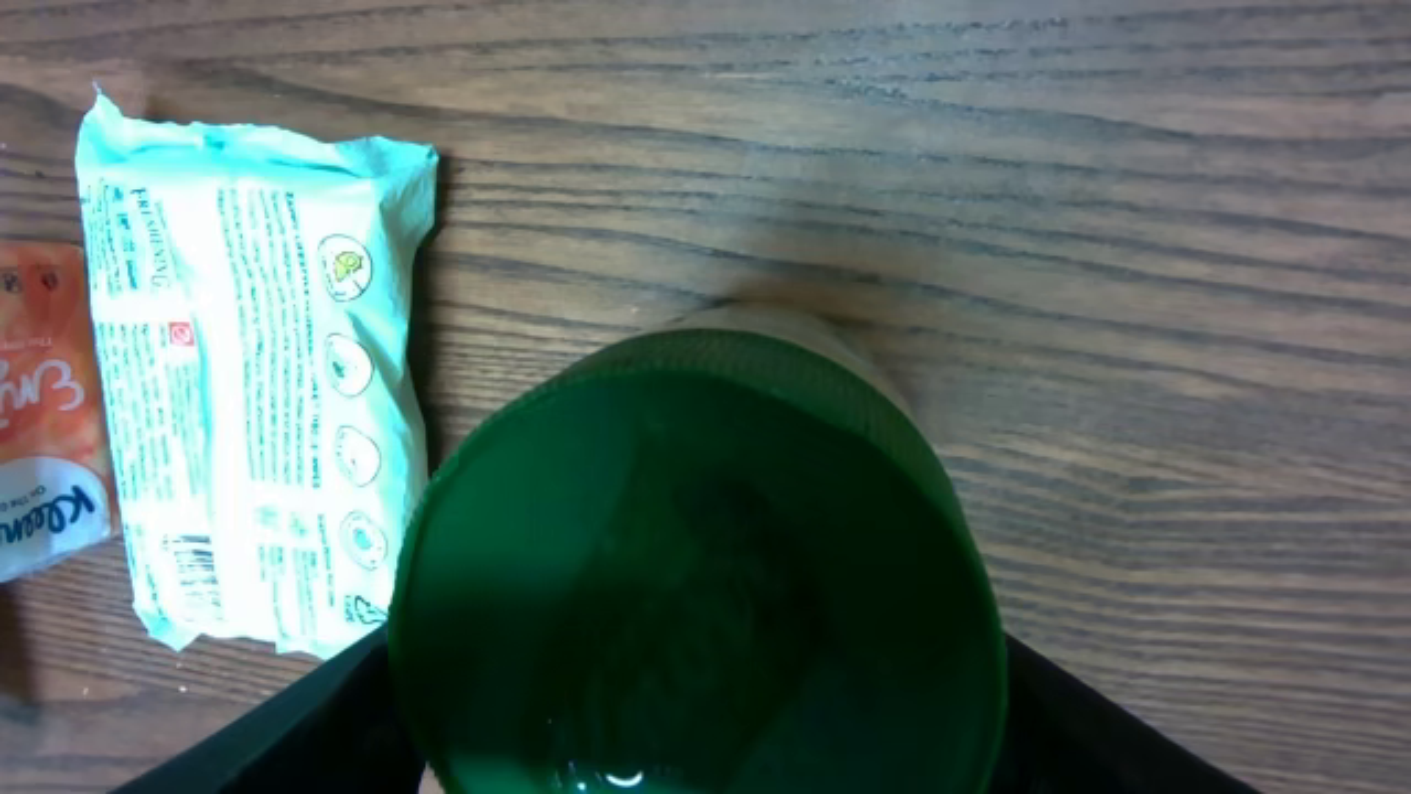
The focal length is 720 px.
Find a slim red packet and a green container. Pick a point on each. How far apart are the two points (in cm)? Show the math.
Slim red packet: at (56, 470), depth ≈ 16.9 cm
Green container: at (697, 620), depth ≈ 6.8 cm
Gap in the image plane ≈ 15.3 cm
Depth gap = 16.9 - 6.8 = 10.1 cm
Distance = √(gap in the image plane² + depth gap²) = √(15.3² + 10.1²) = 18.3 cm
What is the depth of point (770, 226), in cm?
14.6
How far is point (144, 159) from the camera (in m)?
0.141
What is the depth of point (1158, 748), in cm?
6.1
